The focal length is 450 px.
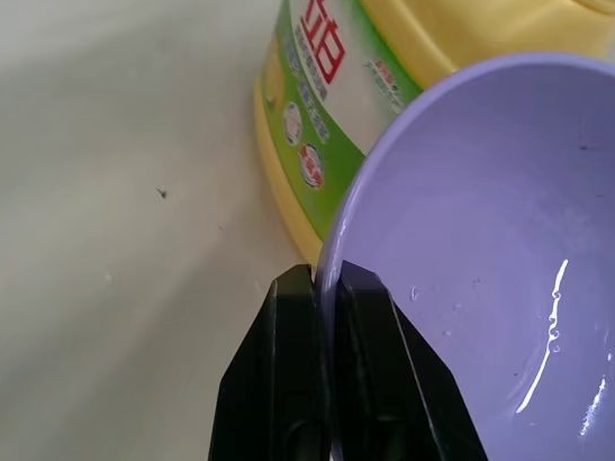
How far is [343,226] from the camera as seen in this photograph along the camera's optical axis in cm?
8.2

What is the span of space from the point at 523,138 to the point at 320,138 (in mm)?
92

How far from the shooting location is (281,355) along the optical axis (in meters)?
0.06

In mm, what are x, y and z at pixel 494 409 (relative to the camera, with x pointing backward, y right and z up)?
(-134, 57, -55)

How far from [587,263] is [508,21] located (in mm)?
78

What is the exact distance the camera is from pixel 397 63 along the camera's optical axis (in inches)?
5.74

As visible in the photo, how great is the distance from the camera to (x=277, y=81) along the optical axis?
22.2cm

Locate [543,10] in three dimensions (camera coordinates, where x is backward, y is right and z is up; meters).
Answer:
(-0.127, 0.067, 0.062)

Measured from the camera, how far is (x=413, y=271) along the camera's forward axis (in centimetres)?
12.8

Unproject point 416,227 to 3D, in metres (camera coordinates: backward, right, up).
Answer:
(-0.125, 0.031, 0.001)

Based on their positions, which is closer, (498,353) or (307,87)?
(498,353)

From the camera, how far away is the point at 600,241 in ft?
0.45

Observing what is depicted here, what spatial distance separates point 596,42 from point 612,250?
6.3 centimetres

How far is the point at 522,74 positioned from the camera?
9.9cm

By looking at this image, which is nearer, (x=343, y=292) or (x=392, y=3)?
(x=343, y=292)

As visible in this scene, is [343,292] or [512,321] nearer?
[343,292]

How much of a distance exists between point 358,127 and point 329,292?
10.7 cm

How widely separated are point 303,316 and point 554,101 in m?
0.09

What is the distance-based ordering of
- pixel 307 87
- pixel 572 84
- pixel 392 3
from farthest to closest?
pixel 307 87 > pixel 392 3 > pixel 572 84

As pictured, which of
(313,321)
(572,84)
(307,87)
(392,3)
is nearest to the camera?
(313,321)

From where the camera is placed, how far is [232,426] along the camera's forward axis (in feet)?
0.20

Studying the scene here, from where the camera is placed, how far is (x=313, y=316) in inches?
2.75
